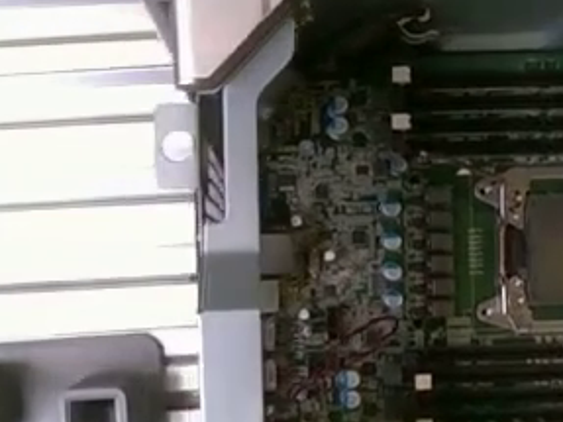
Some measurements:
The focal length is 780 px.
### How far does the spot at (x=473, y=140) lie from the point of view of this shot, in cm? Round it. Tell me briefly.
Depth: 36 centimetres.

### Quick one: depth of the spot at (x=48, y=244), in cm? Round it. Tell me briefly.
38 centimetres.

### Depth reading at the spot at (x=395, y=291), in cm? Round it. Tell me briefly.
Depth: 35 centimetres.

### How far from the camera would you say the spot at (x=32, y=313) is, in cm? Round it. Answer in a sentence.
The camera is 37 centimetres from the spot at (x=32, y=313).

